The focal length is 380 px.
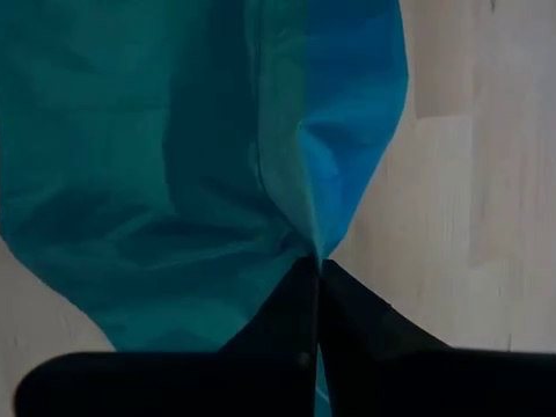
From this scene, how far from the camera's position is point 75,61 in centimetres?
14.2

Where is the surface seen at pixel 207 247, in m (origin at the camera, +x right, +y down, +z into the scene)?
(-0.029, 0.016, 0.157)

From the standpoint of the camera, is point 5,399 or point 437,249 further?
point 437,249

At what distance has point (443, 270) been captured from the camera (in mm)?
239

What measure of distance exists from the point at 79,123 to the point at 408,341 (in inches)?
5.51

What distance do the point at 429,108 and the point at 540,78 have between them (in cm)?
9.3

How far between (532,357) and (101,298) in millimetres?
159

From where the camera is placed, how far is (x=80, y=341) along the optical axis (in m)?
0.169

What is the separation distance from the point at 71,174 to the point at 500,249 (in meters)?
0.262

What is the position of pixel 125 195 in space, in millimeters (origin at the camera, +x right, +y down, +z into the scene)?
(-61, -5, 151)

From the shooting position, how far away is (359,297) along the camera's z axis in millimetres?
79

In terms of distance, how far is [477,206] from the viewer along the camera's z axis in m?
0.241

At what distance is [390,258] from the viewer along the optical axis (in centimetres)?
22.4

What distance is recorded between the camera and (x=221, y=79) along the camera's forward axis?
15.2cm

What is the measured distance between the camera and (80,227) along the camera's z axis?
15.0 centimetres

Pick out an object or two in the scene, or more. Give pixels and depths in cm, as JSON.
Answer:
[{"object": "teal bag", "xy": [182, 163], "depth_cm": 15.3}]

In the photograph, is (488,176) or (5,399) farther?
(488,176)

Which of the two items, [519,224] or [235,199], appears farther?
[519,224]
